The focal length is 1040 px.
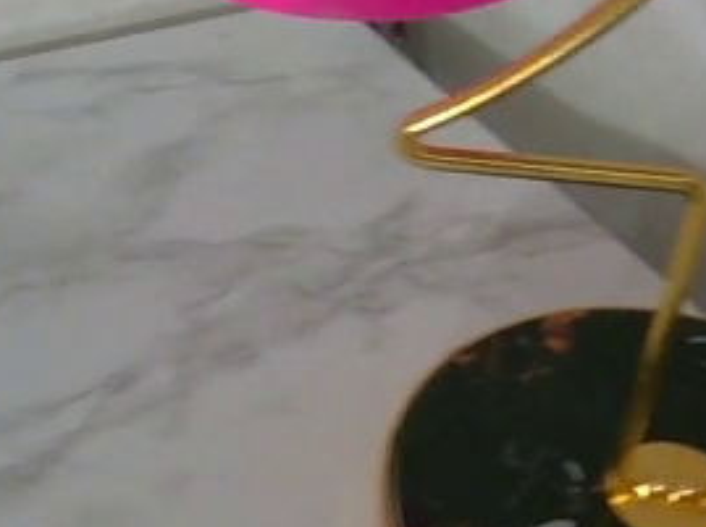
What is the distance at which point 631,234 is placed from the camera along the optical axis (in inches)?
16.70

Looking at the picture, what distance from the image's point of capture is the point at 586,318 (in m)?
0.328

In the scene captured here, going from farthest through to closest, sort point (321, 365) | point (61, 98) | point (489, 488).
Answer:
1. point (61, 98)
2. point (321, 365)
3. point (489, 488)

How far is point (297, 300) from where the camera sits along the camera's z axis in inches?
14.34

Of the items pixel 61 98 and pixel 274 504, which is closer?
pixel 274 504

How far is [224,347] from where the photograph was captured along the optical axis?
0.344 metres

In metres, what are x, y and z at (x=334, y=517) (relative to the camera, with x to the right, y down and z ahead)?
(-0.005, 0.072, 0.289)

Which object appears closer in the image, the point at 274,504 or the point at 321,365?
the point at 274,504

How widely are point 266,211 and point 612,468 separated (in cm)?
18.5

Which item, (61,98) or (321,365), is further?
(61,98)

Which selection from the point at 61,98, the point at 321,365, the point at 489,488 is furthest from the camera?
the point at 61,98

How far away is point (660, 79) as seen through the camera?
443mm

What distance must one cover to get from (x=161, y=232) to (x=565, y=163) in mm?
213

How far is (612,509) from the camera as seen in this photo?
26.9 centimetres

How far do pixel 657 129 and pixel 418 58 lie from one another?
0.188m

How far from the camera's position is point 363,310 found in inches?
14.23

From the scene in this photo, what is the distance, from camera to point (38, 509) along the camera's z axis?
11.33 inches

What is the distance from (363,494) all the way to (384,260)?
11.1 cm

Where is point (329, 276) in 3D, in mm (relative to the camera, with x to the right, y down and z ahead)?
(-9, 5, 376)

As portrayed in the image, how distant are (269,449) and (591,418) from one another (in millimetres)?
96

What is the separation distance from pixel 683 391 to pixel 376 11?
6.32 inches

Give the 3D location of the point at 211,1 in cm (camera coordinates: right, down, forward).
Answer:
(-7.5, -13.8, 55.6)

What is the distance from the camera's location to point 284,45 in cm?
52.2
